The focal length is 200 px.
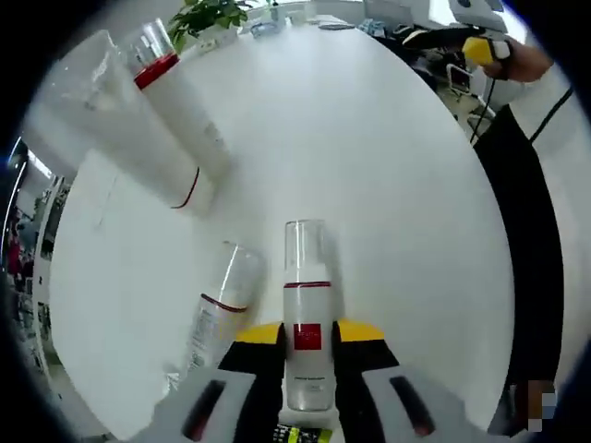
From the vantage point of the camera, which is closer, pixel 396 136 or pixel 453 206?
pixel 453 206

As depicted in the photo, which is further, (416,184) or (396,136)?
(396,136)

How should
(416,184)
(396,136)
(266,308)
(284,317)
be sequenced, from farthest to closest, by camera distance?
(396,136) > (416,184) > (266,308) > (284,317)

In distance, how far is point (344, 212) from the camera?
0.487ft

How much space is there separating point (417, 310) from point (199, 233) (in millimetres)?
188

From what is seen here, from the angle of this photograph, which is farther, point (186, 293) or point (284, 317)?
point (186, 293)

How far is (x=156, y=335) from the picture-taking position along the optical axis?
0.414 feet

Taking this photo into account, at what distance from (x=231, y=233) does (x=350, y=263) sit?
0.096 meters

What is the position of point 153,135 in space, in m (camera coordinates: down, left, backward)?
(-0.062, 0.095, -0.083)

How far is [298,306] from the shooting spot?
0.099 m

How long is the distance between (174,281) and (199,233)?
5.0 cm

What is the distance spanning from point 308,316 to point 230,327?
0.168ft

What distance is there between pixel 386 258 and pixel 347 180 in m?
0.072

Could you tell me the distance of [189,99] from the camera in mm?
100

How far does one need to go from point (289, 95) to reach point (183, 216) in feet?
0.662

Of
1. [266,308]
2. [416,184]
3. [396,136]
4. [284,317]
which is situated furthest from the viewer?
[396,136]

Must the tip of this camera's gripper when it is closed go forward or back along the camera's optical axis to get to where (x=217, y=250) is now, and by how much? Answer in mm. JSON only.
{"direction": "forward", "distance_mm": 24}

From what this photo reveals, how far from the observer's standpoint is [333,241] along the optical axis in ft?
0.465

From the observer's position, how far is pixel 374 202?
0.488 feet

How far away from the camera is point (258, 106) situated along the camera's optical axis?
211 mm

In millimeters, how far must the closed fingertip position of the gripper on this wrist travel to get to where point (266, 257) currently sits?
45

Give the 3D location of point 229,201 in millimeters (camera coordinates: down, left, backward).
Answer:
(-29, 66, -163)

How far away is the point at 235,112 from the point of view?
0.701ft

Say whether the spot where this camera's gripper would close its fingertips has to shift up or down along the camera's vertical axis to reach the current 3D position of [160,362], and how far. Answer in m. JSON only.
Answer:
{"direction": "down", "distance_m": 0.072}

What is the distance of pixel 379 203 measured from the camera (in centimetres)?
14.8

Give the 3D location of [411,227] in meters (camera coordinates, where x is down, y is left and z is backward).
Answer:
(-0.005, -0.085, -0.139)

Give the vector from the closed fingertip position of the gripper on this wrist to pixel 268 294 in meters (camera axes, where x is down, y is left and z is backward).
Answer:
(-0.007, 0.023, -0.008)
